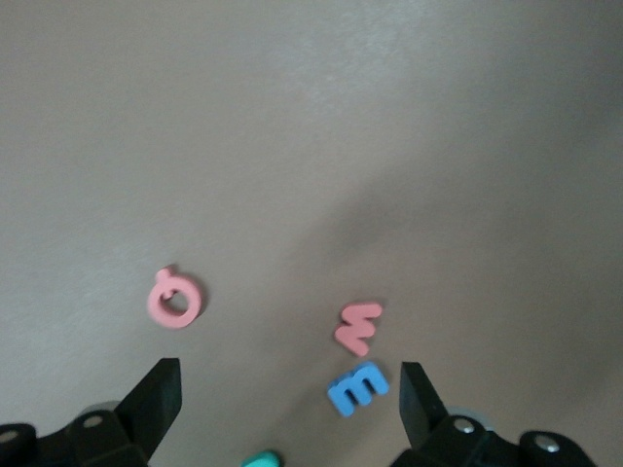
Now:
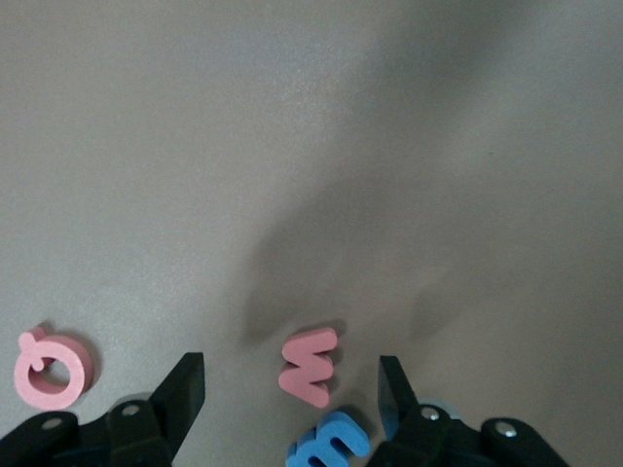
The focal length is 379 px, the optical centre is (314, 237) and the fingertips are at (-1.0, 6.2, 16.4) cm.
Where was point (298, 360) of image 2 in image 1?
[352, 320]
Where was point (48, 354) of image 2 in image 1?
[177, 287]
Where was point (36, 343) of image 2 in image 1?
[170, 278]
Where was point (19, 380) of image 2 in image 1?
[152, 302]
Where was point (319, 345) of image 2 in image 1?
[369, 313]
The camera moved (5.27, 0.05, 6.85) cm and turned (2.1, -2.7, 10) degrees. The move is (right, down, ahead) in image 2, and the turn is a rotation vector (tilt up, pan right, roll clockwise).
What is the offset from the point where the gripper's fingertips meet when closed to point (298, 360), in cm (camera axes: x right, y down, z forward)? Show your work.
In image 1: (352, 320)
Lens distortion: small
Without the rotation = (352, 320) rotated by (-2.1, 2.7, -10) degrees = (386, 326)
Parallax in x = 386 - 298 = 88 px
Pixels from centre = 386 - 314 = 72 px
Depth = (focal length · move right - pixels from centre · move ahead) / parallax = (379 · 5.27 - 72 · 6.85) / 88 = (1997.33 - 493.2) / 88 = 1504.13 / 88 = 17.1 cm
Right of the camera = (x - centre x) · depth / focal length = (298 - 314) · 17.1 / 379 = -0.7 cm
Down from the camera = (y - centre y) · depth / focal length = (360 - 237) · 17.1 / 379 = 5.5 cm
Offset = (right, down, depth) - fingertips = (-0.7, 5.5, 17.1) - (-1.0, 6.2, 16.4) = (0.3, -0.7, 0.7) cm
Between the fingers? maybe
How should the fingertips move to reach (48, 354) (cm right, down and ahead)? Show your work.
In image 1: (177, 287)
Lens distortion: small
Without the rotation = (177, 287) rotated by (-2.1, 2.7, -10) degrees = (208, 322)
Parallax in x = 208 - 48 = 160 px
Pixels from centre = 208 - 314 = -106 px
Depth = (focal length · move right - pixels from centre · move ahead) / parallax = (379 · 5.27 - (-106) · 6.85) / 160 = (1997.33 - (-726.1)) / 160 = 2723.43 / 160 = 17.0 cm
Right of the camera ≈ -12.1 cm
Down from the camera ≈ 5.4 cm
Offset = (right, down, depth) - fingertips = (-12.1, 5.4, 17.0) - (-1.0, 6.2, 16.4) = (-11.1, -0.8, 0.6) cm
Between the fingers? no
